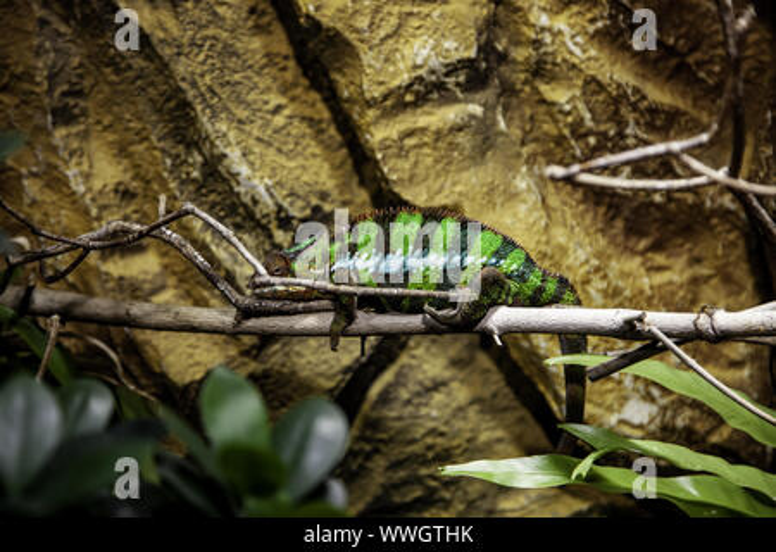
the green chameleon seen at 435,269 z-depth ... 0.651 metres
